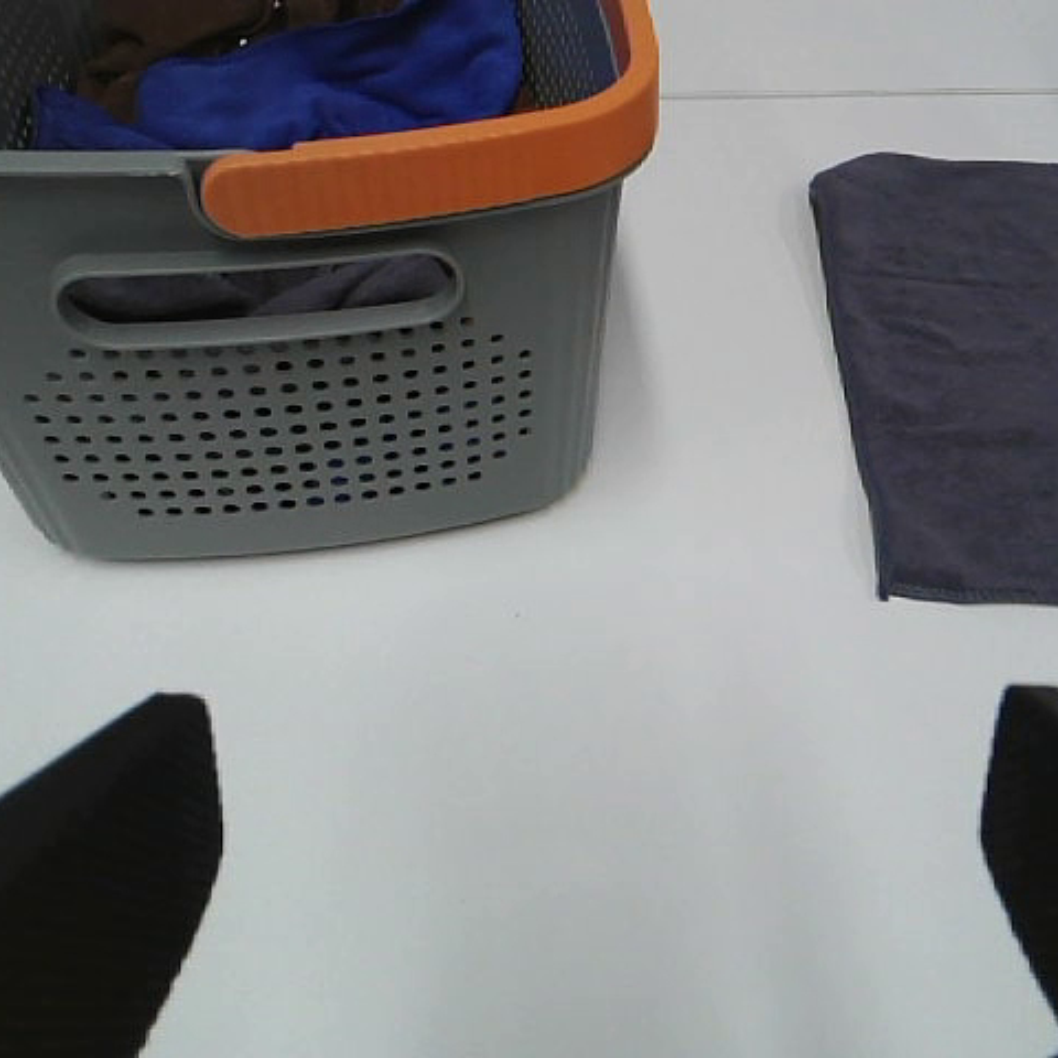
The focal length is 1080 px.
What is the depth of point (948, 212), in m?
0.636
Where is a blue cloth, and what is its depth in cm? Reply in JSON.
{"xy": [426, 65], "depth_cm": 57.4}
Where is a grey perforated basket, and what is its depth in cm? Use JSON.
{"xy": [364, 424], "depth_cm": 39.2}
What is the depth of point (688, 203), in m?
0.633
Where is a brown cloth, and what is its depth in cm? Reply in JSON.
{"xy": [109, 76], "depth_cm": 57.3}
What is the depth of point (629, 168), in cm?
34.0
